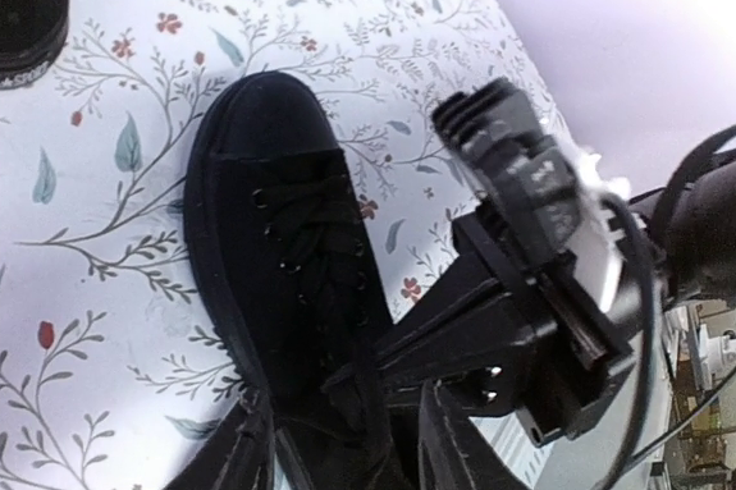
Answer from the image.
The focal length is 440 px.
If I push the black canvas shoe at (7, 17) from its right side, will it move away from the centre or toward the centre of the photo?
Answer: away from the centre
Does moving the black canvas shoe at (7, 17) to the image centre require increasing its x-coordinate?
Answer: yes
